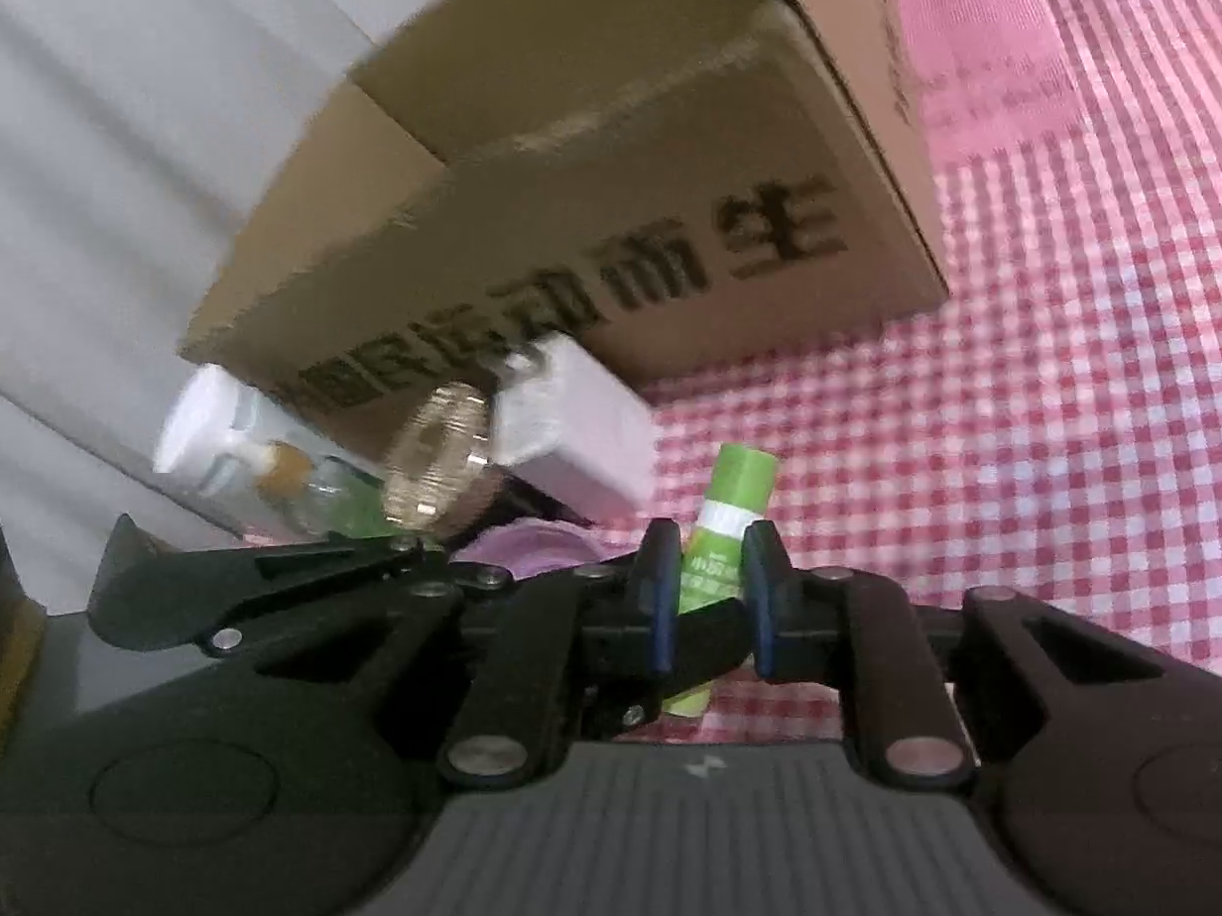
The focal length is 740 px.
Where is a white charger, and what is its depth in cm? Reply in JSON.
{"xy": [571, 427], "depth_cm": 21.1}
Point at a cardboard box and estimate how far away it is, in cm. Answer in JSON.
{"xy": [648, 141], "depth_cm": 15.7}
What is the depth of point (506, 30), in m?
0.37
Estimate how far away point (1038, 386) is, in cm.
17.9
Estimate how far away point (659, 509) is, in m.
0.23
